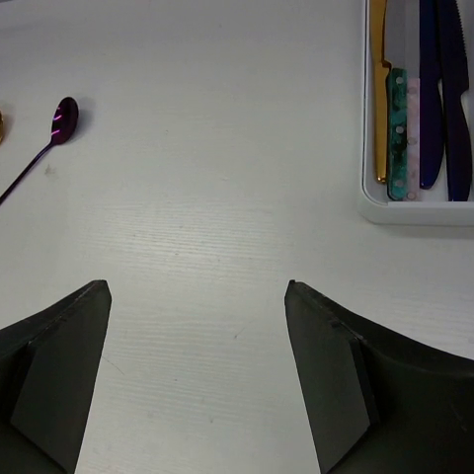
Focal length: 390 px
What's the distance to the white tray at pixel (435, 212) from the camera position? Use a full sentence.
Judging by eye, the white tray at pixel (435, 212) is 0.268 metres from the camera.
distance left right from fingers to the white tray at pixel (435, 212)? Use a full sentence.
Taken left-right from the claw, the white tray at pixel (435, 212) is located 0.167 metres right.
